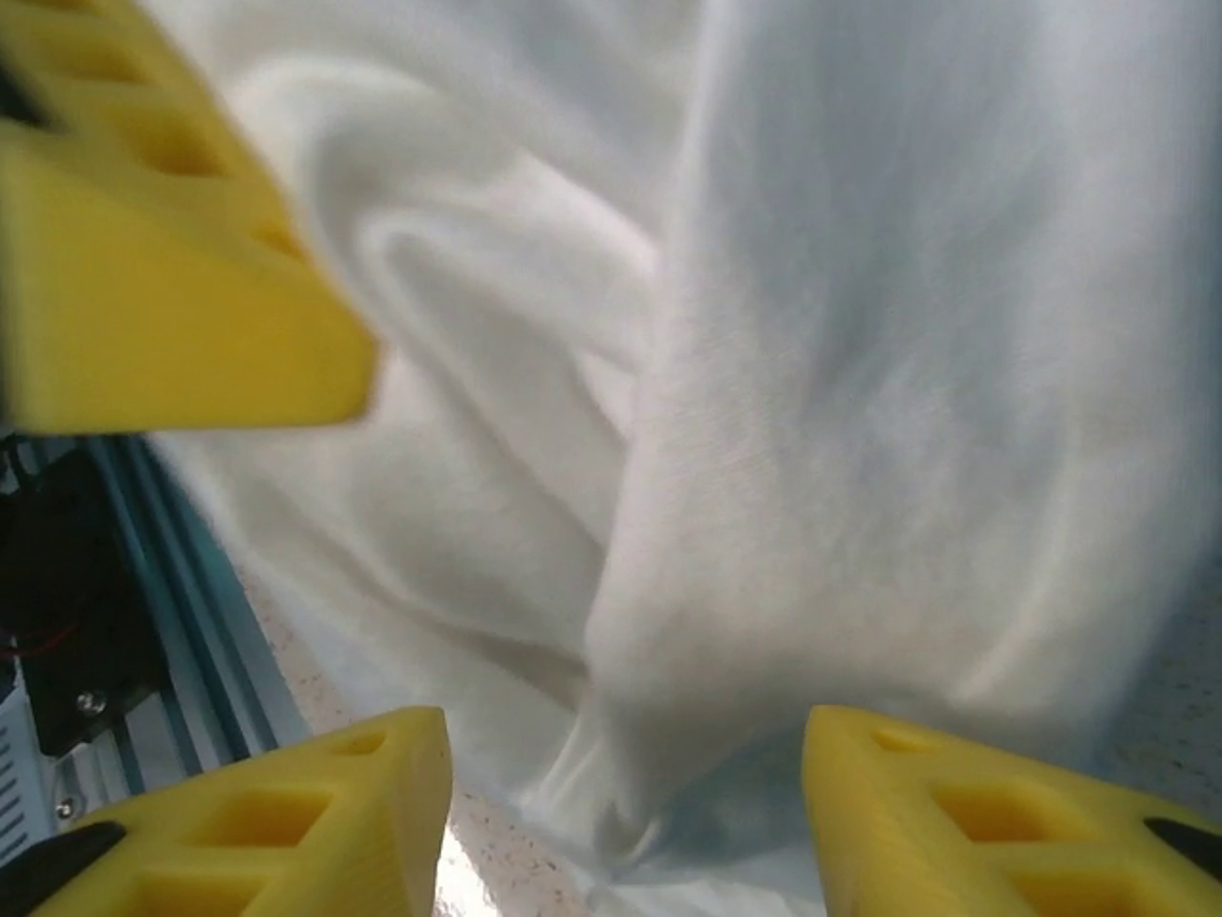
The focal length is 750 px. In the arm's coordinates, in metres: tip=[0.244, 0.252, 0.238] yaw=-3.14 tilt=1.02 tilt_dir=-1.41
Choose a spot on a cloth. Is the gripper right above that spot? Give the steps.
Cloth: pixel (791, 316)
Going straight down, the gripper lands at: (645, 759)
Offset right in the image ≈ 0.027 m
Offset up in the image ≈ 0.034 m
Image right, in the arm's axes = (cos(yaw), sin(yaw)) = (cos(-3.14), sin(-3.14)) = (-1.000, -0.002)
Image up, in the arm's axes = (-sin(yaw), cos(yaw)) = (0.002, -1.000)
Move = offset right * image right + offset up * image up = 0.027 * (-1.000, -0.002) + 0.034 * (0.002, -1.000) = (-0.027, -0.034) m
Goal = tip + move = (0.244, 0.252) + (-0.027, -0.034) = (0.217, 0.218) m
Distance to move = sqrt((-0.027)^2 + (-0.034)^2) = 0.043 m
Lined up (within 0.02 m)? 0.043 >= 0.02, so no
